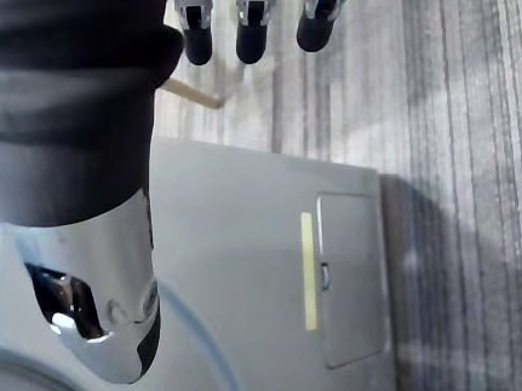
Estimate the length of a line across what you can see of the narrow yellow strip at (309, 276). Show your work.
True size ≈ 9.6 cm
Edge pixels: (306, 212), (312, 330)
Size in the image = sqrt((312 - 306)^2 + (330 - 212)^2) = 118 px
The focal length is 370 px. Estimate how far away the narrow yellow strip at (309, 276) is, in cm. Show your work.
Distance = focal length * true size / size in the image = 370 * 9.6 / 118 = 30.1 cm
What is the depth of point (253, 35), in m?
0.164
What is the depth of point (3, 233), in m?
0.182
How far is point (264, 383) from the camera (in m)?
0.262
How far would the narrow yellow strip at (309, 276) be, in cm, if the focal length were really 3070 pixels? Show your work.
Distance = focal length * true size / size in the image = 3070 * 9.6 / 118 = 249.8 cm
